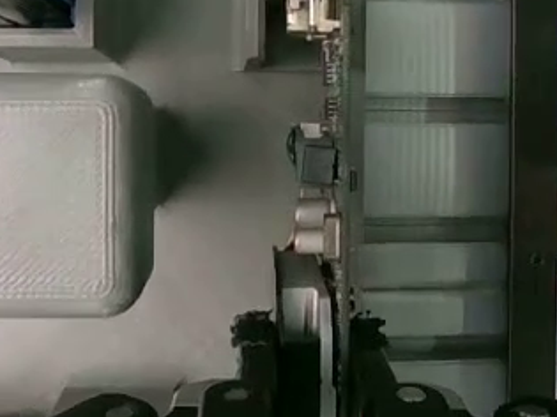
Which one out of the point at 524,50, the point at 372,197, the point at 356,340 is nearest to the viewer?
the point at 356,340

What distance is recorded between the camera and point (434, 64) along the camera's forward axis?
0.224 metres

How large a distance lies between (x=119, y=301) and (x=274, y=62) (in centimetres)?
14.4

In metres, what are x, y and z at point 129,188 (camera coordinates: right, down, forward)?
(-0.017, -0.002, 0.082)

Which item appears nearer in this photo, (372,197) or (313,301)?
(313,301)

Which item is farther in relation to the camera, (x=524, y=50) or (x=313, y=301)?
(x=524, y=50)

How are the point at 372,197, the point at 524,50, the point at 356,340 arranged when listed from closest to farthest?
the point at 356,340 → the point at 524,50 → the point at 372,197

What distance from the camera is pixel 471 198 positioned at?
0.756ft

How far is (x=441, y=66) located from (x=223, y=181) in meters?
0.080

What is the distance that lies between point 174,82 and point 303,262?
0.088 m

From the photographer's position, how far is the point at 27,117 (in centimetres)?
7.8

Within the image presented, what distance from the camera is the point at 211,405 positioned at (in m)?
0.107

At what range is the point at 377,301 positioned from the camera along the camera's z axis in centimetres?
23.4

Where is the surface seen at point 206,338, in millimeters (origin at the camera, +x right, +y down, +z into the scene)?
(-23, 41, 226)

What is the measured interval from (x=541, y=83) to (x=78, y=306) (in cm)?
17.4

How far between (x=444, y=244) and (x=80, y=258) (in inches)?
6.74

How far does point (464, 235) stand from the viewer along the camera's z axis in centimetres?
23.2

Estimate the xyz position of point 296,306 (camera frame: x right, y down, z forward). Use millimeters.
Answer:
(4, 20, 146)

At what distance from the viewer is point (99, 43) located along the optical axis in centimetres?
18.0

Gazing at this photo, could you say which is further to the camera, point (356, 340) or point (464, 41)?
point (464, 41)

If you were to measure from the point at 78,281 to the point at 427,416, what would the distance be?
0.184 feet

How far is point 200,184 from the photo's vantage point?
0.220 metres

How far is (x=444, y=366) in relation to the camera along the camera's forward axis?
0.237 m
